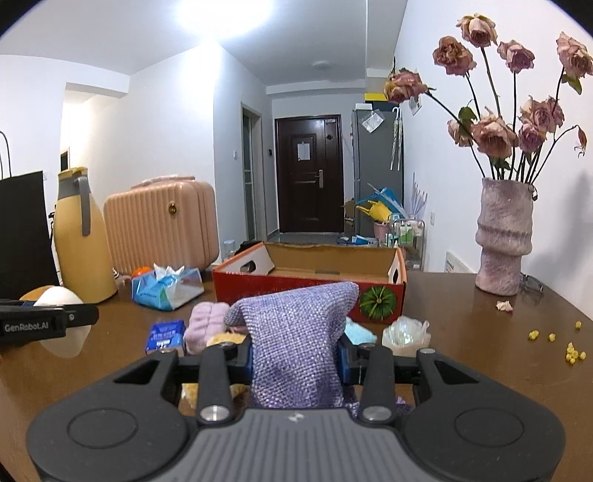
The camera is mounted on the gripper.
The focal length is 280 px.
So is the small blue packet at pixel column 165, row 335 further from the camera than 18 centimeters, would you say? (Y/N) Y
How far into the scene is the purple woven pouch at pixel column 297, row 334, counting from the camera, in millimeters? 108 millimeters
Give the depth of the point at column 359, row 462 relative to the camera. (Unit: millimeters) 40 millimeters
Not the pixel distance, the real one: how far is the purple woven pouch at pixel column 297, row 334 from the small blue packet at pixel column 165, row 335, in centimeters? 30.9 centimeters
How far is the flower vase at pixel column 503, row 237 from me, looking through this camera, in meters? 0.428 meters
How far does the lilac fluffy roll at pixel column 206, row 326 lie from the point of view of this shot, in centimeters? 34.6 centimeters
